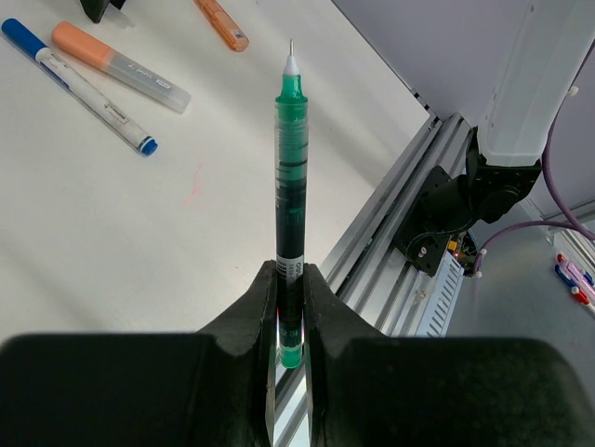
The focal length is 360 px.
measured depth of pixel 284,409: 0.29 metres
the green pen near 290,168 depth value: 0.10 metres
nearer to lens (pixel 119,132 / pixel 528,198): Pixel 119,132
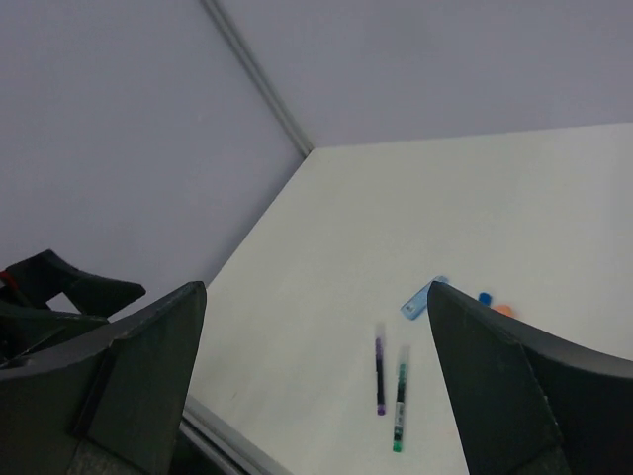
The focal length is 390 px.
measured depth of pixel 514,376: 0.08 metres
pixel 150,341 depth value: 0.10 metres
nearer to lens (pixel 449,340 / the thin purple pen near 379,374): Pixel 449,340
